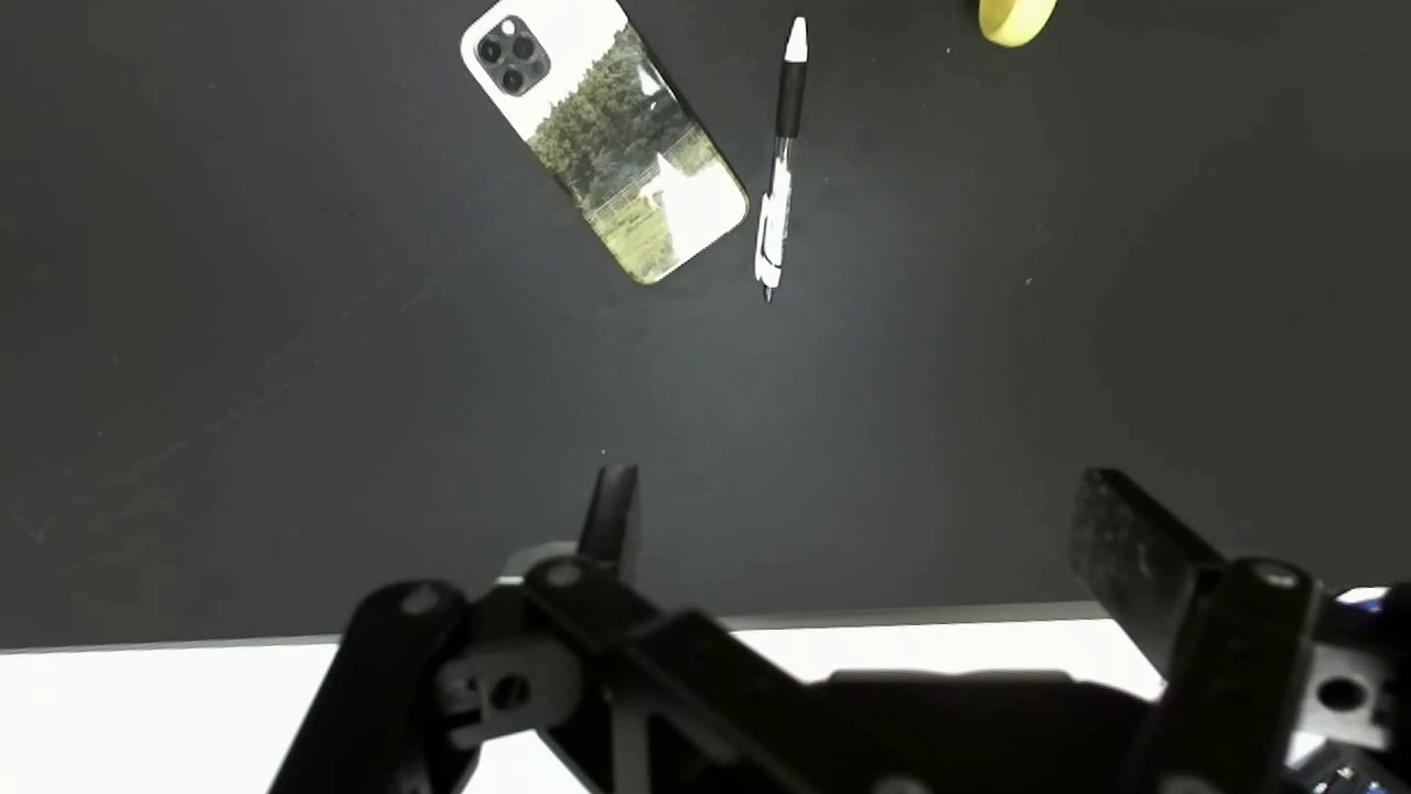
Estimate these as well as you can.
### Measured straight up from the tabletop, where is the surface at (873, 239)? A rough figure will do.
0 centimetres.

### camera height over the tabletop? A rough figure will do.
42 centimetres.

